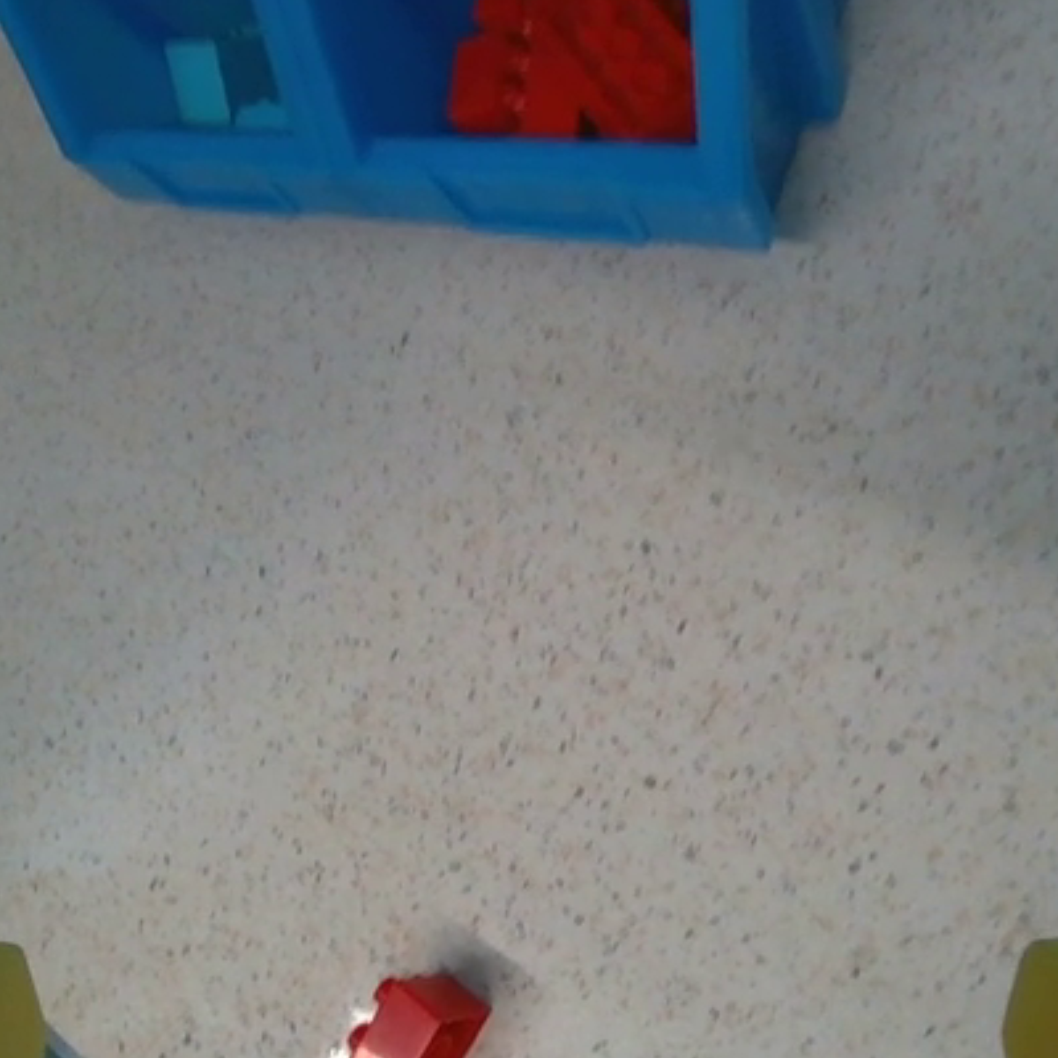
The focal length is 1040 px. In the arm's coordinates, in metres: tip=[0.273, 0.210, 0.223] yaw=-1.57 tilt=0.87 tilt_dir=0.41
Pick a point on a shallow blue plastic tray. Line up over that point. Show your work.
Shallow blue plastic tray: at (355, 35)
Going straight down, the gripper lands at: (860, 960)
Error right in the picture ≈ -0.119 m
Error up in the picture ≈ 0.294 m
Picture right, in the arm's axes = (cos(yaw), sin(yaw)) = (cos(-1.57), sin(-1.57)) = (0.001, -1.000)
Picture up, in the arm's axes = (-sin(yaw), cos(yaw)) = (1.000, 0.001)
Move = error right × picture right + error up × picture up = -0.119 × (0.001, -1.000) + 0.294 × (1.000, 0.001) = (0.294, 0.119) m
Goal = tip + move = (0.273, 0.210) + (0.294, 0.119) = (0.567, 0.329) m
Distance to move = √(0.294² + 0.119²) = 0.317 m
Lined up before moving (within 0.02 m)? 0.317 ≥ 0.02, so no
